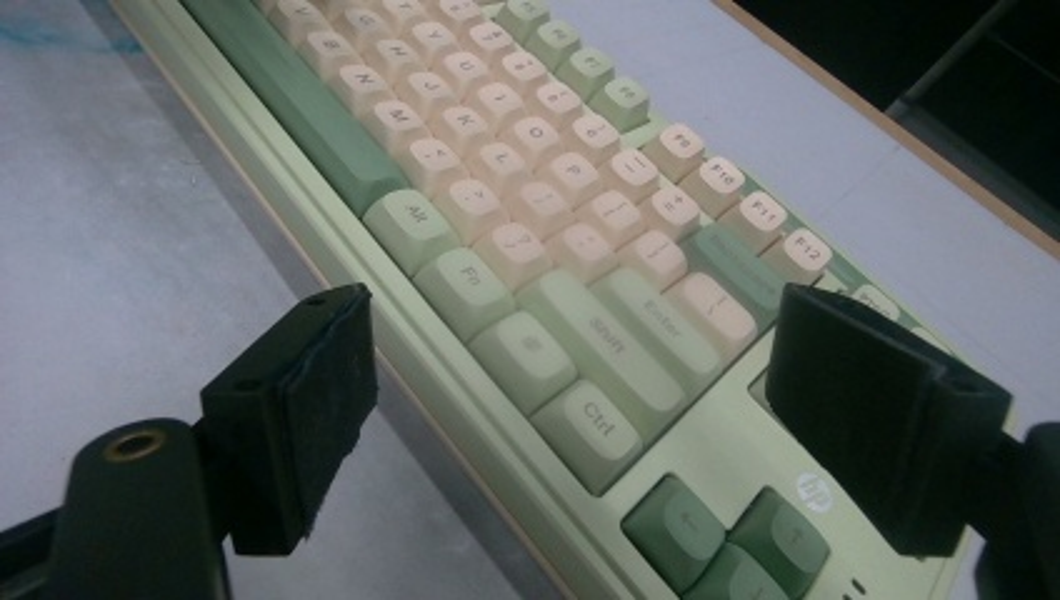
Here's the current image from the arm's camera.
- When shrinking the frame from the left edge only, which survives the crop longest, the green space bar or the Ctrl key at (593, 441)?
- The Ctrl key.
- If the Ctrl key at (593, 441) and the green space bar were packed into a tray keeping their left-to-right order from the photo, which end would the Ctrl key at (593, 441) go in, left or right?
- Right.
